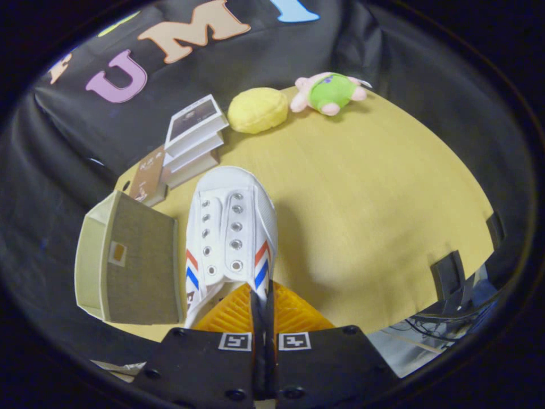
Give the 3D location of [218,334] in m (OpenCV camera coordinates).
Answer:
(-0.024, 0.069, 0.063)

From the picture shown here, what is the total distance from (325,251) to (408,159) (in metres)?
0.264

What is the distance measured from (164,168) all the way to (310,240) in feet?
1.489

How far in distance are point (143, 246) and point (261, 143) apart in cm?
36.7

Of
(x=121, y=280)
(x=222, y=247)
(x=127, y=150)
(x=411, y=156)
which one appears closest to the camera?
(x=222, y=247)

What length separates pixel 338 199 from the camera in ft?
0.992

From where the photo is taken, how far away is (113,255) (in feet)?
0.643

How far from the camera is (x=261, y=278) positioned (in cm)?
12.4

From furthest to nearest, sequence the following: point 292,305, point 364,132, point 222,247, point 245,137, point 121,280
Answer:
point 245,137
point 364,132
point 121,280
point 222,247
point 292,305

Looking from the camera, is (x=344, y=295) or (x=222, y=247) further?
(x=344, y=295)

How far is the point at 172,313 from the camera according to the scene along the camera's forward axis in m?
0.257

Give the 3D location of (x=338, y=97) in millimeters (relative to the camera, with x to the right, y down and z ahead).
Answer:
(152, -278, 339)

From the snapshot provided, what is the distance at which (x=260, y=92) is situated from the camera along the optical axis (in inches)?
15.78

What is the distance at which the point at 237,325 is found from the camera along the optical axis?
0.080 m

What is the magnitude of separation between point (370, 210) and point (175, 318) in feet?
1.375

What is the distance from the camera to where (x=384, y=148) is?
315mm

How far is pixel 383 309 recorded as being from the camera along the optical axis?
0.625 ft

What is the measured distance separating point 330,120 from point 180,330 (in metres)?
0.495

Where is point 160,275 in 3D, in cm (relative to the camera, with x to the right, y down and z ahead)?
(-20.9, 15.2, 28.1)

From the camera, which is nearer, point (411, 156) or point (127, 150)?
point (411, 156)

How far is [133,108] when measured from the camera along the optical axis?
22.76 inches

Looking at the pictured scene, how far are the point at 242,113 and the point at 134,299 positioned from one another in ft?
1.596

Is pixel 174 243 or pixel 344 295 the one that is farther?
pixel 174 243
